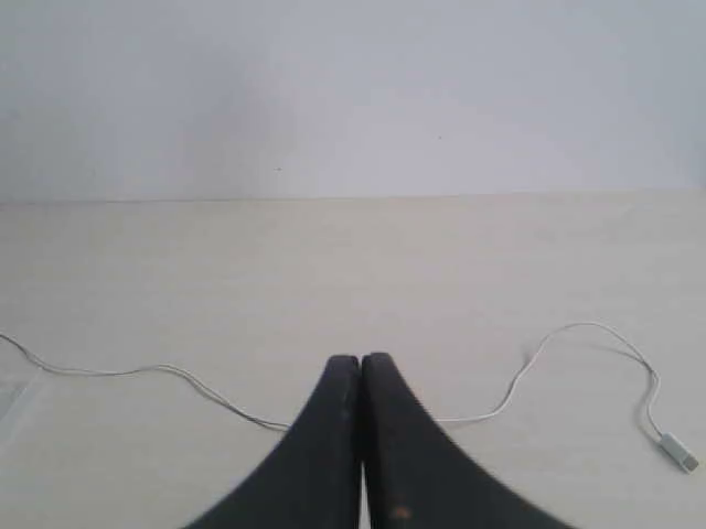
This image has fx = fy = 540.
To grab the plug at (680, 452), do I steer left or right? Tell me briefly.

From what I can see, right.

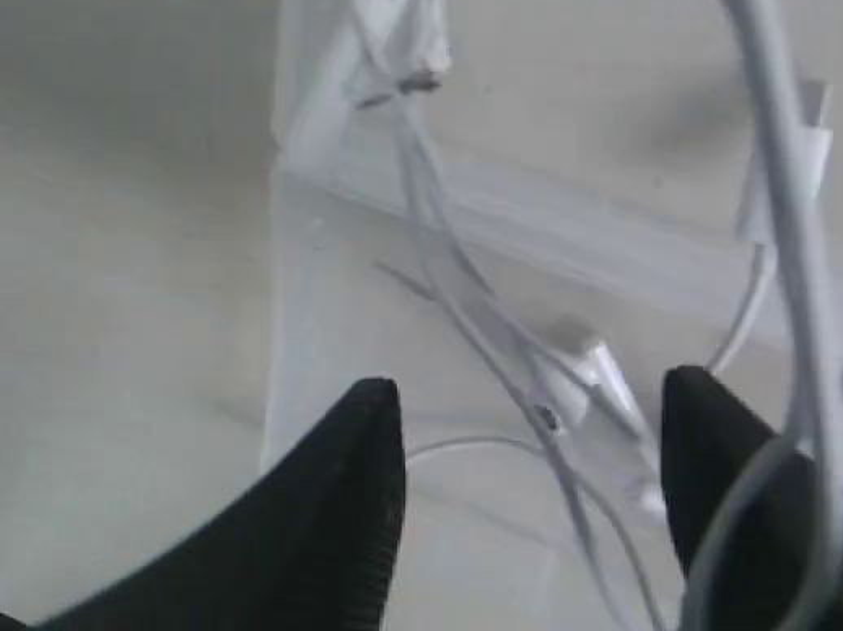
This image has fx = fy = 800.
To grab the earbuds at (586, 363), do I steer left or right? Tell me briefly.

From what I can see, right.

